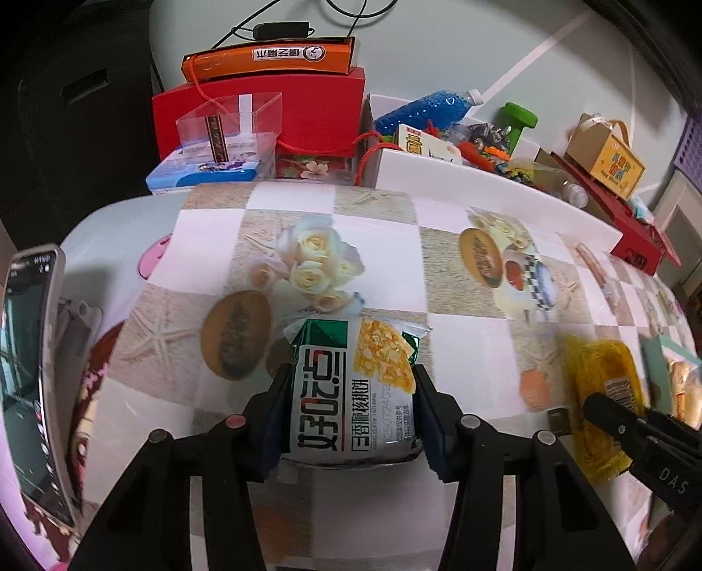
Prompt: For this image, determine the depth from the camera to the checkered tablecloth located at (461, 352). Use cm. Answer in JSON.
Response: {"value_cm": 14.7}

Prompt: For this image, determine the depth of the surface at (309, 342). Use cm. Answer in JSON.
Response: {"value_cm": 10.3}

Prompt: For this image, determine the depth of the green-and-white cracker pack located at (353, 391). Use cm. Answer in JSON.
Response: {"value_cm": 9.1}

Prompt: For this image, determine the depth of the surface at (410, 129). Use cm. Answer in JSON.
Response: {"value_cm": 30.8}

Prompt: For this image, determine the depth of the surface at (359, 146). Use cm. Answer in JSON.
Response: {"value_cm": 31.6}

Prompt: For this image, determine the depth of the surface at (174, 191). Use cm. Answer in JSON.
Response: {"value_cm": 22.9}

